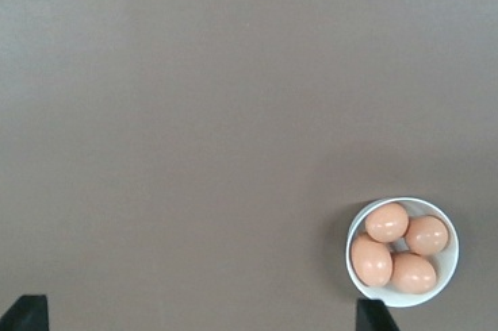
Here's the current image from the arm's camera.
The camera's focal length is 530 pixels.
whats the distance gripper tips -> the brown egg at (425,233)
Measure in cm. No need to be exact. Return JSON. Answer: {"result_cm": 43}
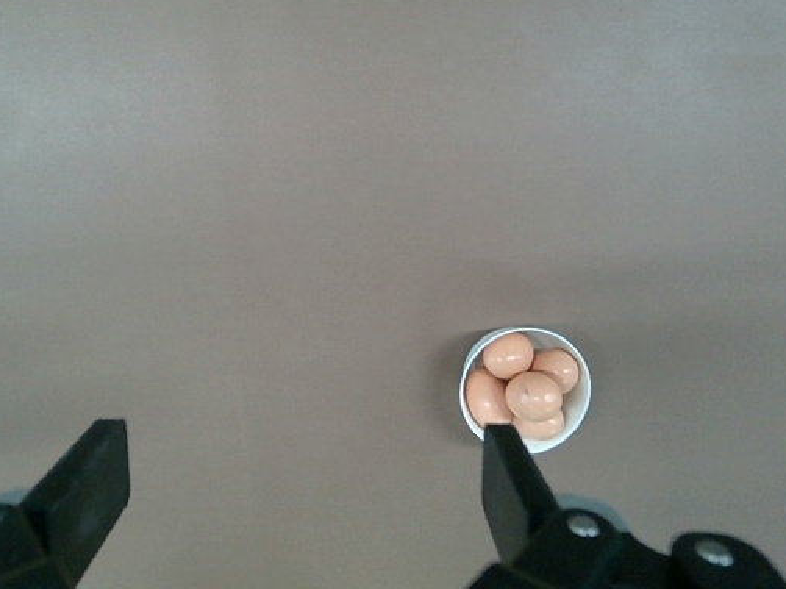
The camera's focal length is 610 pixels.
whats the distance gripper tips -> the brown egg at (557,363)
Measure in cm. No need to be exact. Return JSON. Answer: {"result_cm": 43}
